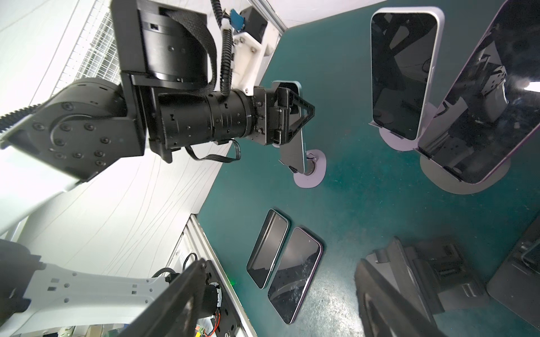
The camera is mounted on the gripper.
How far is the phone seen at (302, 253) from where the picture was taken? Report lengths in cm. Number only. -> 36.2
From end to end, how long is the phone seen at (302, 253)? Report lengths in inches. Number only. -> 5.9
